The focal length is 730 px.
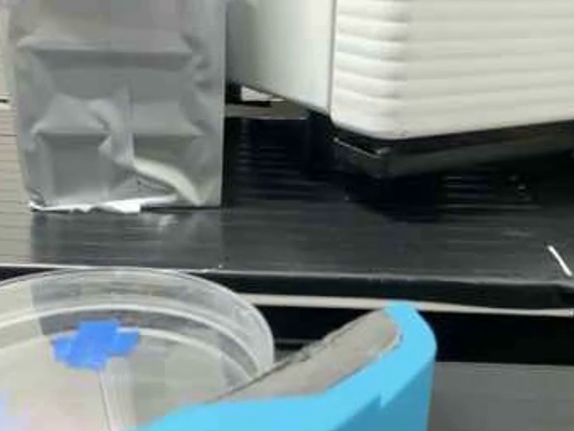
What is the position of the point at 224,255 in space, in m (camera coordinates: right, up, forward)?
(-0.025, -0.016, 0.291)

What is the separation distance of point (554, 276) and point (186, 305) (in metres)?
0.143

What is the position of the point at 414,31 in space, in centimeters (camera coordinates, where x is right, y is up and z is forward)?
(5.0, 7.2, 28.6)

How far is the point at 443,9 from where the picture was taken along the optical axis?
0.946ft

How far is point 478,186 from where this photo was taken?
36.6cm

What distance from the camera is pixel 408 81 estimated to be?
0.960 feet

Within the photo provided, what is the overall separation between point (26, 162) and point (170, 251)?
85 mm

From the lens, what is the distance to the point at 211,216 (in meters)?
0.330

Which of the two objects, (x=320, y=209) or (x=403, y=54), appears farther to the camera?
(x=320, y=209)

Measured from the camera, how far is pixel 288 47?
351 mm

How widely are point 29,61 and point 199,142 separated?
7.7 centimetres

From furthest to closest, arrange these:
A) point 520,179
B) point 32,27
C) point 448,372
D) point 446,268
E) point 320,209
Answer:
point 520,179, point 320,209, point 32,27, point 446,268, point 448,372

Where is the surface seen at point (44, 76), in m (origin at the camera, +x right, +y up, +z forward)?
(-0.102, 0.059, 0.316)

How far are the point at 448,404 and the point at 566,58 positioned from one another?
204mm

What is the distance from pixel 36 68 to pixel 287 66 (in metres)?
0.113

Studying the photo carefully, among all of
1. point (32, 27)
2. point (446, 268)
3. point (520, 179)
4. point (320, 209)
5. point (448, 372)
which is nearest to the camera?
point (448, 372)

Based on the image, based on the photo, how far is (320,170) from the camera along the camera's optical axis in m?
0.392

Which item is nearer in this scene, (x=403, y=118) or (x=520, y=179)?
(x=403, y=118)

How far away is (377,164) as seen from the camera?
31.0cm

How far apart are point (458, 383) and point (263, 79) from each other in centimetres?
22.5

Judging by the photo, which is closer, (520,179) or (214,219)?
(214,219)

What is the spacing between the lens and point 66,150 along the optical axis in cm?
32.7

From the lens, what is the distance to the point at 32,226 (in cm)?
32.0
